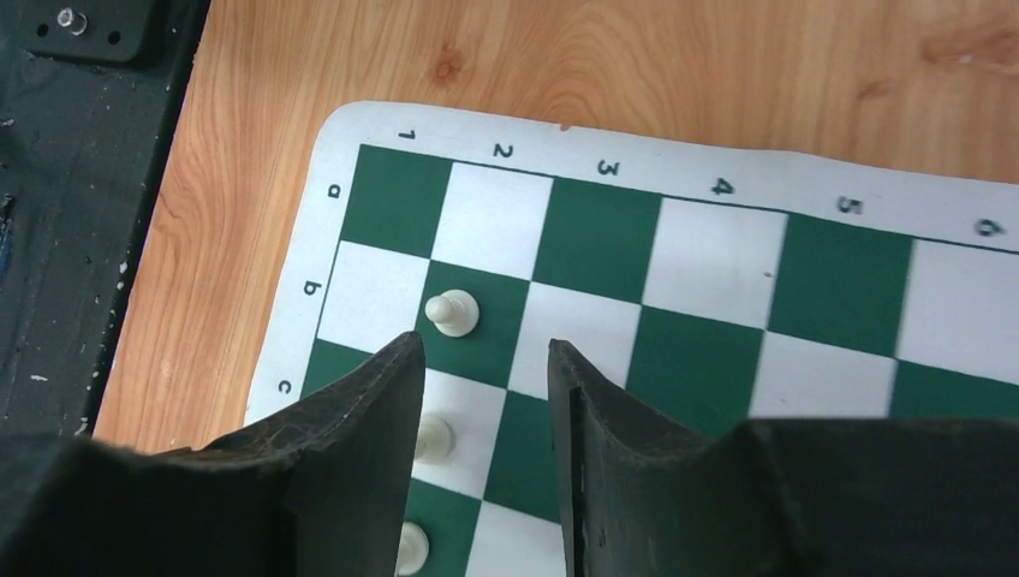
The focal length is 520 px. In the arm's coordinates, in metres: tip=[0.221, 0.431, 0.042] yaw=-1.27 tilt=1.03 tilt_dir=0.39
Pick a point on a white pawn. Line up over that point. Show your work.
White pawn: pixel (451, 309)
Where the gripper would land: (500, 349)
Error right in the image ≈ -0.013 m
Error up in the image ≈ 0.012 m
Image right, in the arm's axes = (cos(yaw), sin(yaw)) = (cos(-1.27), sin(-1.27)) = (0.296, -0.955)
Image up, in the arm's axes = (-sin(yaw), cos(yaw)) = (0.955, 0.296)
Move = error right × image right + error up × image up = -0.013 × (0.296, -0.955) + 0.012 × (0.955, 0.296) = (0.008, 0.016) m
Target = tip + move = (0.221, 0.431) + (0.008, 0.016) = (0.229, 0.447) m
Length of the move = √(0.008² + 0.016²) = 0.018 m
Lined up already (within 0.02 m)? 0.018 < 0.02, so yes
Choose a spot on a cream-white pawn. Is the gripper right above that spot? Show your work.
Cream-white pawn: pixel (433, 445)
Where the gripper would land: (500, 349)
Error right in the image ≈ -0.022 m
Error up in the image ≈ -0.032 m
Image right, in the arm's axes = (cos(yaw), sin(yaw)) = (cos(-1.27), sin(-1.27)) = (0.296, -0.955)
Image up, in the arm's axes = (-sin(yaw), cos(yaw)) = (0.955, 0.296)
Move = error right × image right + error up × image up = -0.022 × (0.296, -0.955) + (-0.032) × (0.955, 0.296) = (-0.037, 0.012) m
Target = tip + move = (0.221, 0.431) + (-0.037, 0.012) = (0.184, 0.443) m
Length of the move = √((-0.037)² + 0.012²) = 0.039 m
Lined up (within 0.02 m)? 0.039 ≥ 0.02, so no
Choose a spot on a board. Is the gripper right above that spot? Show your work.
Board: pixel (769, 283)
Where the gripper would land: (500, 349)
Error right in the image ≈ 0.085 m
Error up in the image ≈ 0.019 m
Image right, in the arm's axes = (cos(yaw), sin(yaw)) = (cos(-1.27), sin(-1.27)) = (0.296, -0.955)
Image up, in the arm's axes = (-sin(yaw), cos(yaw)) = (0.955, 0.296)
Move = error right × image right + error up × image up = 0.085 × (0.296, -0.955) + 0.019 × (0.955, 0.296) = (0.043, -0.076) m
Target = tip + move = (0.221, 0.431) + (0.043, -0.076) = (0.264, 0.355) m
Length of the move = √(0.043² + (-0.076)²) = 0.087 m
Lined up (within 0.02 m)? 0.087 ≥ 0.02, so no
